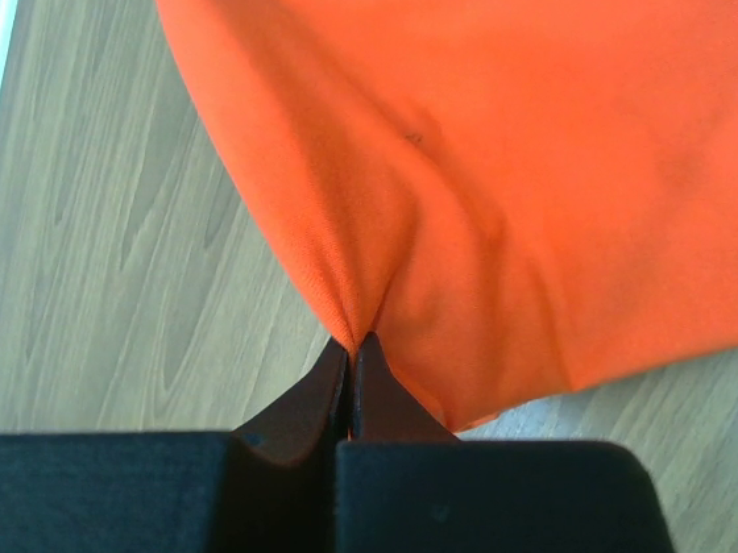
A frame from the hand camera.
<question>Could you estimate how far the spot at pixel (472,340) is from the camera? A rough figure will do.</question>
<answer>Depth: 17 cm.</answer>
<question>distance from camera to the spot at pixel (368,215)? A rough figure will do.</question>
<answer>I'd estimate 16 cm.</answer>
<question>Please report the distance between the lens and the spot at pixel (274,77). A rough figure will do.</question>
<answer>The depth is 17 cm.</answer>
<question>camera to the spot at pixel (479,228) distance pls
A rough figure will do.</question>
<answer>Somewhere near 18 cm.</answer>
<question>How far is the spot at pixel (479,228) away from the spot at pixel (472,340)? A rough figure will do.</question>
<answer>Around 4 cm, point to point.</answer>
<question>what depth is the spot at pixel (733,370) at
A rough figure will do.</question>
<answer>The camera is 16 cm from the spot at pixel (733,370).</answer>
